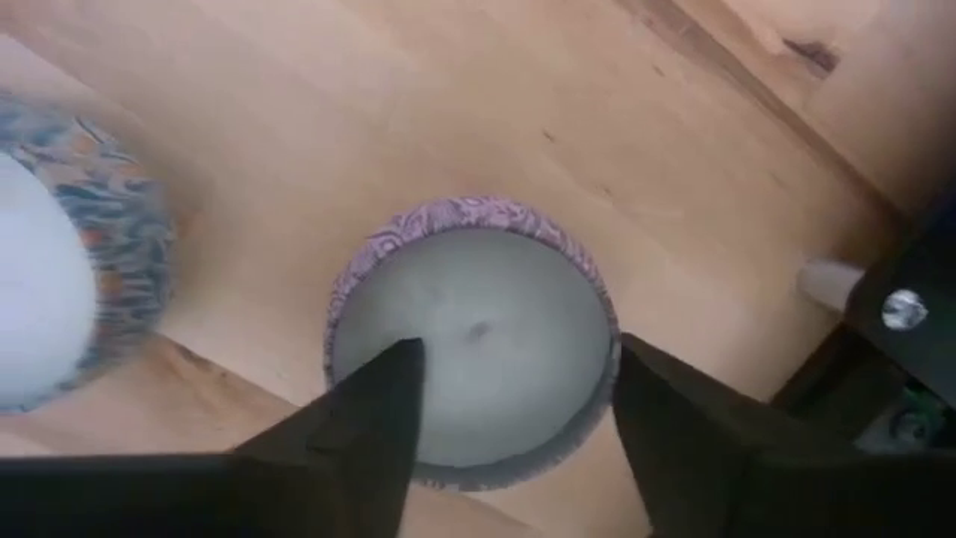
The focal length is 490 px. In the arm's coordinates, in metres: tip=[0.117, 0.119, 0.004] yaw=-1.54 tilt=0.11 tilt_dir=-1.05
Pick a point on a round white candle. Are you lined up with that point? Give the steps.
Round white candle: pixel (48, 281)
Going straight down, the gripper lands at: (520, 354)
Offset right in the image ≈ -0.088 m
Offset up in the image ≈ 0.022 m
Image right, in the arm's axes = (cos(yaw), sin(yaw)) = (cos(-1.54), sin(-1.54)) = (0.031, -1.000)
Image up, in the arm's axes = (-sin(yaw), cos(yaw)) = (1.000, 0.031)
Move = offset right · image right + offset up · image up = -0.088 · (0.031, -1.000) + 0.022 · (1.000, 0.031) = (0.019, 0.089) m
Goal = tip + move = (0.117, 0.119) + (0.019, 0.089) = (0.136, 0.208) m
Distance to move = √(0.019² + 0.089²) = 0.091 m
Lined up (within 0.02 m)? 0.091 ≥ 0.02, so no
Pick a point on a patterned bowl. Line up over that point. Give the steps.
Patterned bowl: pixel (84, 221)
Going straight down, the gripper lands at: (520, 354)
Offset right in the image ≈ -0.080 m
Offset up in the image ≈ 0.033 m
Image right, in the arm's axes = (cos(yaw), sin(yaw)) = (cos(-1.54), sin(-1.54)) = (0.031, -1.000)
Image up, in the arm's axes = (-sin(yaw), cos(yaw)) = (1.000, 0.031)
Move = offset right · image right + offset up · image up = -0.080 · (0.031, -1.000) + 0.033 · (1.000, 0.031) = (0.031, 0.081) m
Goal = tip + move = (0.117, 0.119) + (0.031, 0.081) = (0.148, 0.200) m
Distance to move = √(0.031² + 0.081²) = 0.087 m
Lined up already (within 0.02 m)? 0.087 ≥ 0.02, so no
